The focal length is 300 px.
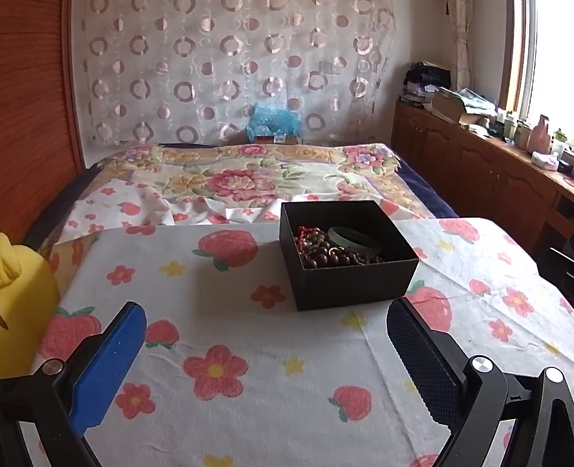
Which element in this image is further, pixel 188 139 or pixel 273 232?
pixel 188 139

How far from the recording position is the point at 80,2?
1.218m

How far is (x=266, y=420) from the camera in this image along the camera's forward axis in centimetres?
20.0

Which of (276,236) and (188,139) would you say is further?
(188,139)

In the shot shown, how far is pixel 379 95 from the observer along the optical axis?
204.8 cm

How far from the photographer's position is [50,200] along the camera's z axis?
83.7 centimetres

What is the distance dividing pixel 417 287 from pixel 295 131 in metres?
1.782

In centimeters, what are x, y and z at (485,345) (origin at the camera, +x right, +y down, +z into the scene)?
(21.8, 12.4, 25.9)

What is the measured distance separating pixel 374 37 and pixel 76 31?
2.142 meters

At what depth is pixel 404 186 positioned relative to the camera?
123.0 cm

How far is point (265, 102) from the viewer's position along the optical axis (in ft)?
6.524

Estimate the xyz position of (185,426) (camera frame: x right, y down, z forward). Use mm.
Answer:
(-74, 149, 186)

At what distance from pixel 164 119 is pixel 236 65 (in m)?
0.630

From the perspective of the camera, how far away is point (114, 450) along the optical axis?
0.154m

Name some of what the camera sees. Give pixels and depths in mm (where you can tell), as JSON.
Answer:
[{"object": "beaded bracelets", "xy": [319, 250]}, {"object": "black box", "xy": [348, 277], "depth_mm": 280}, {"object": "green bangle", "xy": [354, 239]}]

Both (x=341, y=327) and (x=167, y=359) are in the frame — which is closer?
(x=167, y=359)

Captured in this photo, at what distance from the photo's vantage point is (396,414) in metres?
0.205

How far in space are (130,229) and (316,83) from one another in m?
1.938
